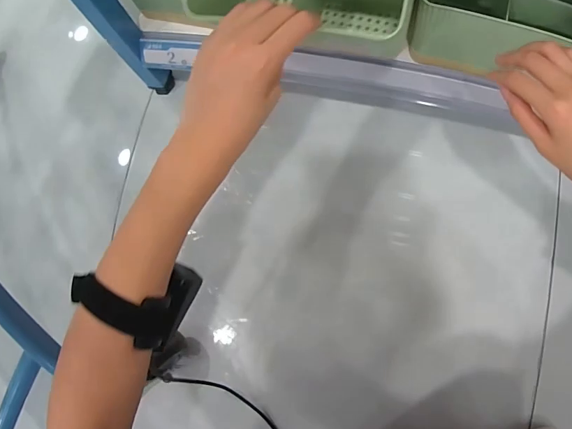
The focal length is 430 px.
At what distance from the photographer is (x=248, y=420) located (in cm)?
50.8

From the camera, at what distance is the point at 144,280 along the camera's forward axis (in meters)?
0.261

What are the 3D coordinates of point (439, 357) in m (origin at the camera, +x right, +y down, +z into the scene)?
(0.182, 0.179, 0.486)

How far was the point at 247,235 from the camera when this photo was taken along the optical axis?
553 mm

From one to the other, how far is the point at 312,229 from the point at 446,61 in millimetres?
259

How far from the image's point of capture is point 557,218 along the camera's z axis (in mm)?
492

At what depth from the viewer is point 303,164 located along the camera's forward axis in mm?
557

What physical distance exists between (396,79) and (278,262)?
261 mm

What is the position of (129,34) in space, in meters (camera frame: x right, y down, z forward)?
(-0.202, -0.207, 0.465)

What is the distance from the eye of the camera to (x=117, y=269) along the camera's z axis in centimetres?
26.1

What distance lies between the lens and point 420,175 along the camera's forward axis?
53.0 centimetres

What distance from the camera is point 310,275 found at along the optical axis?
0.528 metres

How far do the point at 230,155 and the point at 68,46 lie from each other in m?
0.599

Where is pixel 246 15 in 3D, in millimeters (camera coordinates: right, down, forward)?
(-32, -123, 251)

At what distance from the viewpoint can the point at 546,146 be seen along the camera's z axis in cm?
25.6
